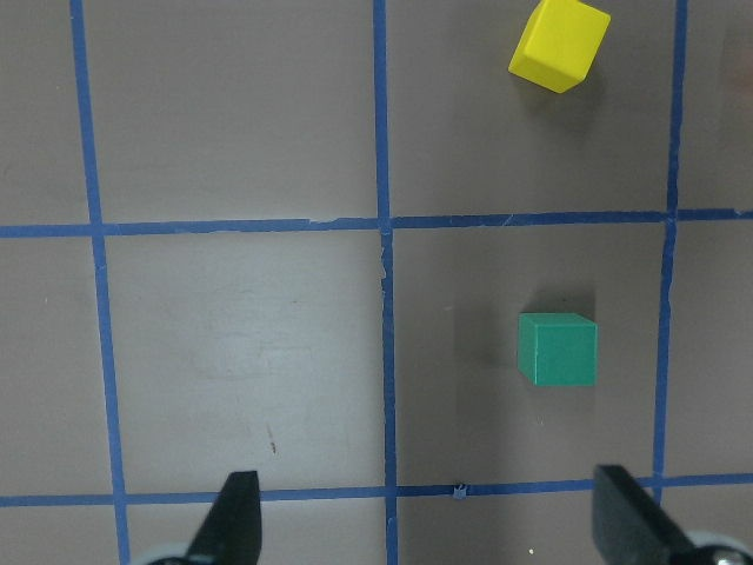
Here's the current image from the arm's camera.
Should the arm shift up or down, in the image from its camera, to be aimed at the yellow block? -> up
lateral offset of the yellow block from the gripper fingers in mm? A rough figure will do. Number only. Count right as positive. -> +118
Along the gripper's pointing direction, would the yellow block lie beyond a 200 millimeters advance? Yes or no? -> yes
